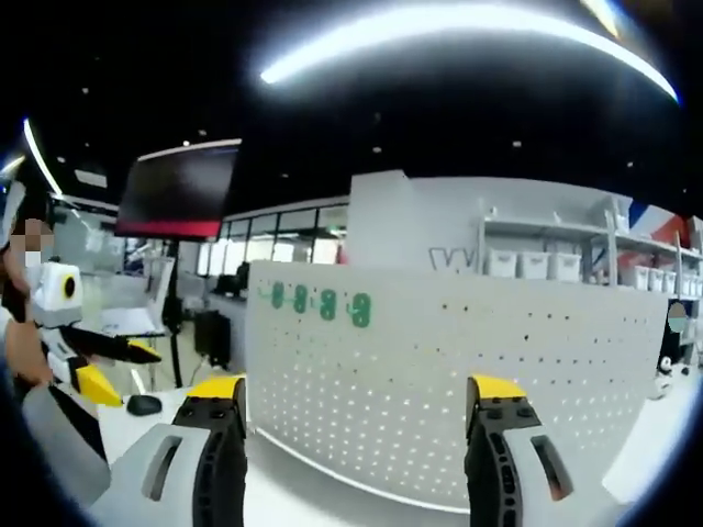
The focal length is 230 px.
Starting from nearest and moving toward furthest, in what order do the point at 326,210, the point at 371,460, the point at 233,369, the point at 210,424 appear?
the point at 210,424 → the point at 371,460 → the point at 233,369 → the point at 326,210

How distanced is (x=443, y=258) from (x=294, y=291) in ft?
8.163

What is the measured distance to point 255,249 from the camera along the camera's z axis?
15.649 ft

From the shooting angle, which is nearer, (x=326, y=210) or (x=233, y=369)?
(x=233, y=369)

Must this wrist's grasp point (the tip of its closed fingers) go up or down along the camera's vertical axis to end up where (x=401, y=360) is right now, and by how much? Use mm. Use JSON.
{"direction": "down", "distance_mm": 53}

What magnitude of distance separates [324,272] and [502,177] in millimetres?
2920

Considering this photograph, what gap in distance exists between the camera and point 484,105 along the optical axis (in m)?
1.401

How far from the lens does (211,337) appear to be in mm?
2195

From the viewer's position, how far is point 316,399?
320mm

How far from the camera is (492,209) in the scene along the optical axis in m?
1.842

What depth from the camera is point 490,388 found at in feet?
0.274

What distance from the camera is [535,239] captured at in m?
2.032

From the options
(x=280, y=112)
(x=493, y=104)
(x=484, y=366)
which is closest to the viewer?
(x=484, y=366)

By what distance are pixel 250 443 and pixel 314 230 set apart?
3.995m

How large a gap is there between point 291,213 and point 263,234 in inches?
33.38

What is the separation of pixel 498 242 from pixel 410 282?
8.178 feet

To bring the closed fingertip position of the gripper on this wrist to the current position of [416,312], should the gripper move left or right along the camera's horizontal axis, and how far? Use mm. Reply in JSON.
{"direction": "right", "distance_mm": 60}

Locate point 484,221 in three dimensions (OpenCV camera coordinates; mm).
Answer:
(1169, -455, 1844)

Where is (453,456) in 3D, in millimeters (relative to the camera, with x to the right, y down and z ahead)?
(129, 245, 215)

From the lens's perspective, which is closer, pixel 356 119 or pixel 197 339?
pixel 356 119

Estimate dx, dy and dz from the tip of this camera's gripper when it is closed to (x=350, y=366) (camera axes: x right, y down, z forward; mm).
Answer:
(-18, 73, 170)

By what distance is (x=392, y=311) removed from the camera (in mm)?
278

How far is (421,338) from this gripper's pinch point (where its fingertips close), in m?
0.148

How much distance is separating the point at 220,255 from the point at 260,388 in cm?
518.7

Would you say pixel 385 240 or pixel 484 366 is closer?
pixel 484 366

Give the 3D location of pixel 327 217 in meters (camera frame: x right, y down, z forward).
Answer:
(-0.491, -0.946, 4.024)

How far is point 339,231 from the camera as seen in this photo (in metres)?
3.884
